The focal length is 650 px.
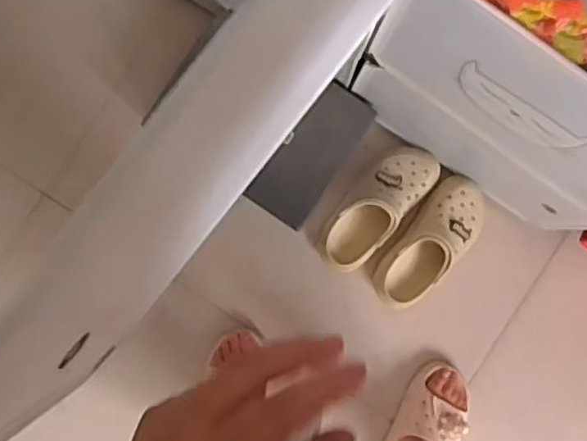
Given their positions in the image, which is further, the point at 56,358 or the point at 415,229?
the point at 415,229

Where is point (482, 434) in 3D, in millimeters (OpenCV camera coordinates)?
(341, 386, 1169)

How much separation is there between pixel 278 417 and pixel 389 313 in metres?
0.93

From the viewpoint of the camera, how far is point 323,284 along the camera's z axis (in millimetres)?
1140

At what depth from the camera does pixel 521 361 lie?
1.15m

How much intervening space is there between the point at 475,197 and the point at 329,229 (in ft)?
0.82

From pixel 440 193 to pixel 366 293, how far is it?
21.6cm

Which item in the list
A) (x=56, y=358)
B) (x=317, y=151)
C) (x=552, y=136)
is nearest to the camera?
(x=56, y=358)

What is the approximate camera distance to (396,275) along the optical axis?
1085 mm

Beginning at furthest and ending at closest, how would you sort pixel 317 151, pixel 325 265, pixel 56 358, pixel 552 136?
pixel 325 265 > pixel 317 151 > pixel 552 136 > pixel 56 358

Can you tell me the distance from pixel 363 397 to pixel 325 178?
1.346ft

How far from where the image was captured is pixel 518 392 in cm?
115.5

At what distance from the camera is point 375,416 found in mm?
1149

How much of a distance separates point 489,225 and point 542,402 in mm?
327

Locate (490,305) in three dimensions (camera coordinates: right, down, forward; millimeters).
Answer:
(349, 150, 1143)

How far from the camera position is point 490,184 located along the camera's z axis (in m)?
1.11

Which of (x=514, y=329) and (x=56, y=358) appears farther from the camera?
(x=514, y=329)

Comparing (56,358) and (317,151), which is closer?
(56,358)

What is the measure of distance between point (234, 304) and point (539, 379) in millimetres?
555

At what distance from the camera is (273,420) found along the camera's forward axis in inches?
9.27

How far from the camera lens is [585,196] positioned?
0.74 meters

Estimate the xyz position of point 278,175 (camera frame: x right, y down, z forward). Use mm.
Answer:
(-22, -69, 986)

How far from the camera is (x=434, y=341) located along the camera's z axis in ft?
3.76
